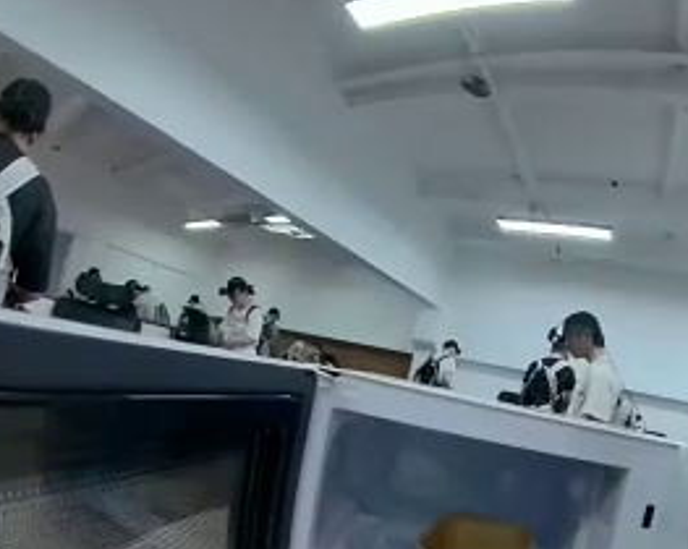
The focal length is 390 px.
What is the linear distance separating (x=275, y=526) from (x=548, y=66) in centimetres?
328.6

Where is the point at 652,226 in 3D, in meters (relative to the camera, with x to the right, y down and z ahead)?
(3.314, -0.759, 3.604)

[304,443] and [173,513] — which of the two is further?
[304,443]

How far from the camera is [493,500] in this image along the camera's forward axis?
48.0cm

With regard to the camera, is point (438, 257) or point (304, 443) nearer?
point (304, 443)

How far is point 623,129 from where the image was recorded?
2794 mm

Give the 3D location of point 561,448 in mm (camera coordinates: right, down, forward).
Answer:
(176, 145, 276)

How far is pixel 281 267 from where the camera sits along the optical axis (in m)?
5.630

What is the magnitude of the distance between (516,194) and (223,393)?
4.648 meters

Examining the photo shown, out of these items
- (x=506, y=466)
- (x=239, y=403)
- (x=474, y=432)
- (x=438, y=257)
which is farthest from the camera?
(x=438, y=257)

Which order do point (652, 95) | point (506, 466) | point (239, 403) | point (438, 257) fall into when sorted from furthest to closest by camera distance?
point (438, 257)
point (652, 95)
point (506, 466)
point (239, 403)

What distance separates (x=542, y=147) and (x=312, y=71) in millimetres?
2133

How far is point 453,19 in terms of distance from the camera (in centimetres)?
260.5

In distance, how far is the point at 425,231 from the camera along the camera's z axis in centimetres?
500.3

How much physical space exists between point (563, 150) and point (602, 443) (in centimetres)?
382.6

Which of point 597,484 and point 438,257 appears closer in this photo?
point 597,484

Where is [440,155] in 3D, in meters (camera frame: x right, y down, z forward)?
(0.955, -1.300, 4.282)

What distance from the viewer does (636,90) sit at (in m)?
2.233

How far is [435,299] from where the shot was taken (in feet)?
17.325

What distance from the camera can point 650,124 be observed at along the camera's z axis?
2593 mm

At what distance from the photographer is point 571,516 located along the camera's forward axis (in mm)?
344

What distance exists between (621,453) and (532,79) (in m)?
3.186

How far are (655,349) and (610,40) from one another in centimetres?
342.8
